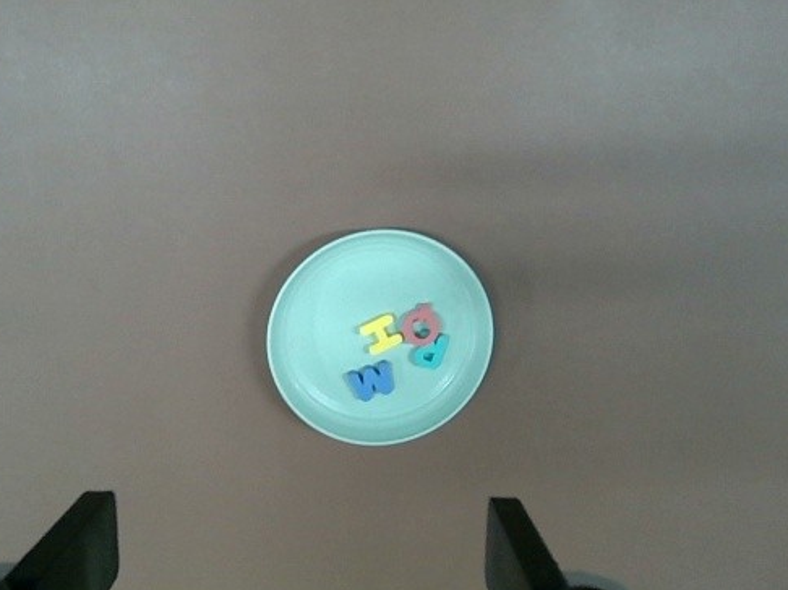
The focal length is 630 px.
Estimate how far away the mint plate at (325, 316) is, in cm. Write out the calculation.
Actual size: about 20.1 cm
Edges: (266, 337), (493, 337)
Size in the image = 493 - 266 = 227 px
Distance from the camera = focal length * actual size / size in the image = 630 * 20.1 / 227 = 55.8 cm
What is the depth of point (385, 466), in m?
0.612
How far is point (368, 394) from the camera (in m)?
0.580
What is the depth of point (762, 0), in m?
0.529
